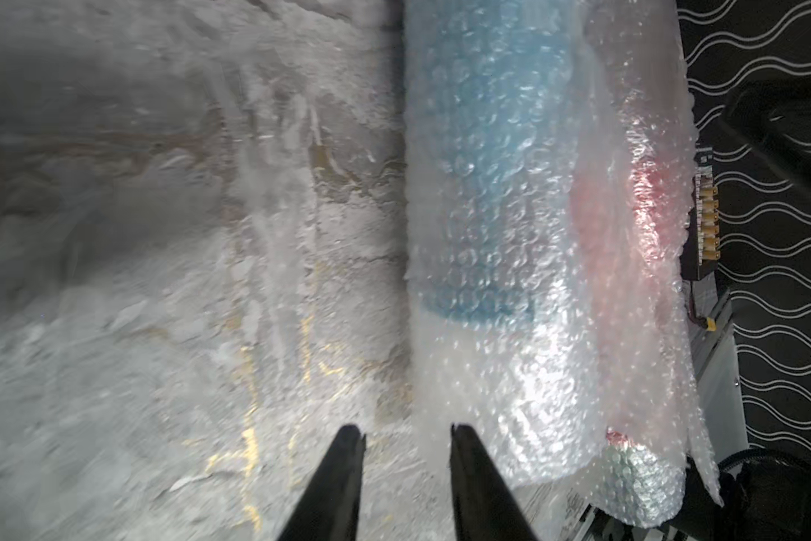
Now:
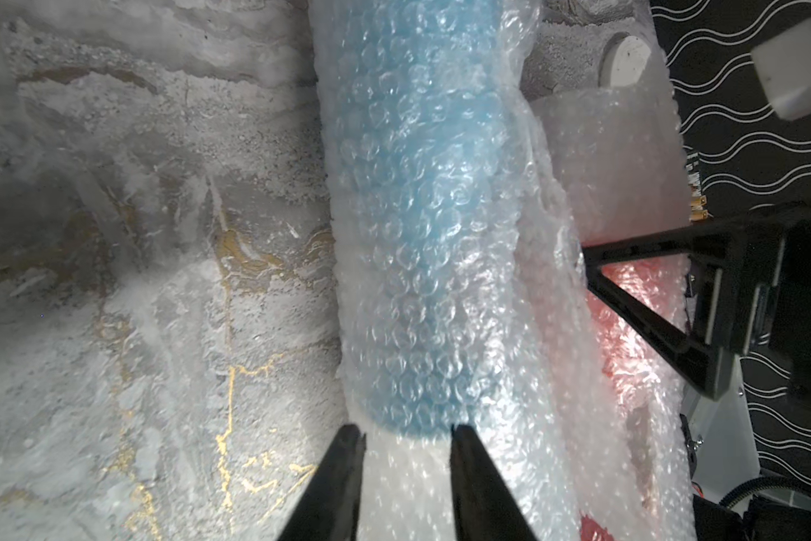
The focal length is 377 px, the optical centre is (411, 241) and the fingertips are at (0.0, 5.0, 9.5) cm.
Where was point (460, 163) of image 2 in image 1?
[538, 87]
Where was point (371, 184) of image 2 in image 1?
[458, 103]
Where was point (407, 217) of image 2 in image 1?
[490, 130]
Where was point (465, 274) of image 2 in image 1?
[535, 179]
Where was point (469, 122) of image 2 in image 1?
[546, 54]
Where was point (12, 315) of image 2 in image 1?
[161, 183]
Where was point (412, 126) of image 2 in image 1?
[499, 54]
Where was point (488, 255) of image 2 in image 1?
[555, 166]
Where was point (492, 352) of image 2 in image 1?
[553, 246]
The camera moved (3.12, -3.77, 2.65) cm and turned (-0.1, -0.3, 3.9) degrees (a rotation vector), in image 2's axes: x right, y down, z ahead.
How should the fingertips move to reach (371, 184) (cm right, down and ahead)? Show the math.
Match in image 1: (458, 103)
Lens distortion: small, but non-square pixels can throw off triangulation
Estimated depth ≈ 13.5 cm
Right of the camera ≈ -1.5 cm
Down from the camera ≈ -1.9 cm
Offset = (right, down, depth) - fingertips = (-1.5, -1.9, 13.5) - (0.0, 5.0, 9.5) = (-1.5, -6.9, 4.0) cm
Between the fingers? no
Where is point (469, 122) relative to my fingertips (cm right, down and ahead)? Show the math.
Match in image 1: (546, 54)
Lens distortion: small, but non-square pixels can throw off triangulation
Estimated depth ≈ 13.3 cm
Right of the camera ≈ 2.0 cm
Down from the camera ≈ -3.9 cm
Offset = (right, down, depth) - fingertips = (2.0, -3.9, 13.3) - (0.0, 5.0, 9.5) = (2.0, -8.9, 3.8) cm
Between the fingers? no
